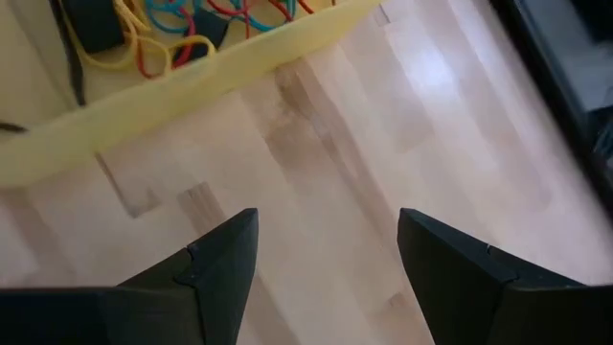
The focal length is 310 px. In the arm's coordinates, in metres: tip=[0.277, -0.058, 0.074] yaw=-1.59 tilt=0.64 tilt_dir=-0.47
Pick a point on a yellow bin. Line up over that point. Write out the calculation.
Yellow bin: at (90, 128)
Going straight down, the gripper lands at: (277, 230)
Error right in the picture ≈ -0.090 m
Error up in the picture ≈ 0.037 m
Picture right, in the arm's axes = (cos(yaw), sin(yaw)) = (cos(-1.59), sin(-1.59)) = (-0.019, -1.000)
Picture up, in the arm's axes = (-sin(yaw), cos(yaw)) = (1.000, -0.019)
Move = error right × picture right + error up × picture up = -0.090 × (-0.019, -1.000) + 0.037 × (1.000, -0.019) = (0.039, 0.089) m
New position = tip + move = (0.277, -0.058) + (0.039, 0.089) = (0.316, 0.031) m
Length of the move = √(0.039² + 0.089²) = 0.097 m
Lined up to begin with (within 0.02 m)? 0.097 ≥ 0.02, so no
